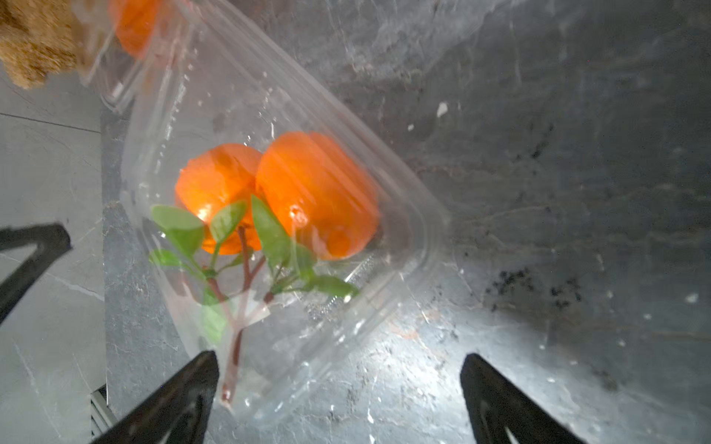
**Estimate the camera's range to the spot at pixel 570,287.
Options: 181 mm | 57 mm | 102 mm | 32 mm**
102 mm

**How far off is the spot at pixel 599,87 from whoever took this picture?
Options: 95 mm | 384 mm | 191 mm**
95 mm

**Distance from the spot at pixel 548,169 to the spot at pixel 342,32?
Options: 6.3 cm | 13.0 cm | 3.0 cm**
13.0 cm

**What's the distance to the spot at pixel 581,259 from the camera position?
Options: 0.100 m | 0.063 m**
0.100 m

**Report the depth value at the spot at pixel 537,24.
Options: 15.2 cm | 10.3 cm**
10.3 cm

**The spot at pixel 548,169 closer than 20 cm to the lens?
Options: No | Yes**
Yes

